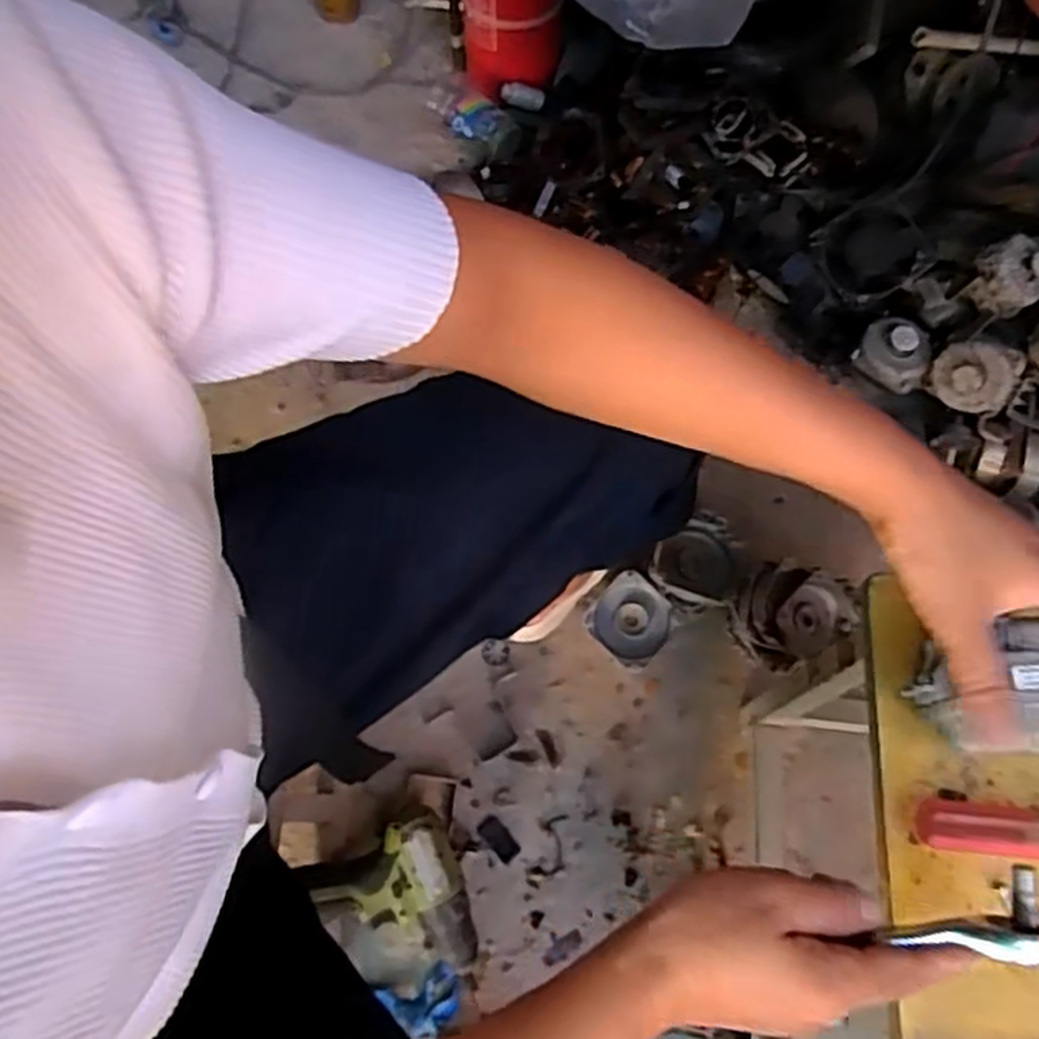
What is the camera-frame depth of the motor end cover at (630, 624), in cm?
93.8
